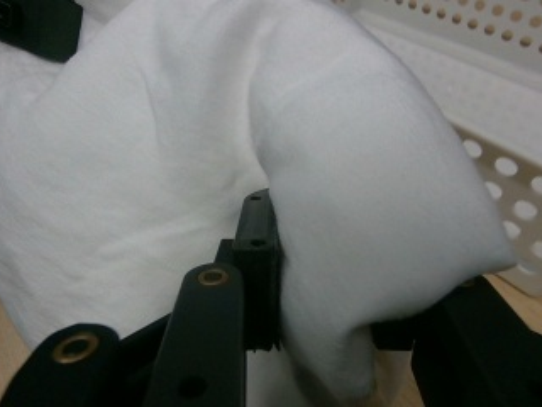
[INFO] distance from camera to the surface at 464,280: 7 centimetres
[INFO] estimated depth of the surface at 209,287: 7 centimetres
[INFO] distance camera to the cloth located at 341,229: 7 centimetres
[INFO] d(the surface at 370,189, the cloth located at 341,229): 1 centimetre
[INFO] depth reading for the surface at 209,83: 10 centimetres
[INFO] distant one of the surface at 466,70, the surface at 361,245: the surface at 466,70
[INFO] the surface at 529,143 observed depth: 25 centimetres
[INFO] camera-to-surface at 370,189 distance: 7 centimetres
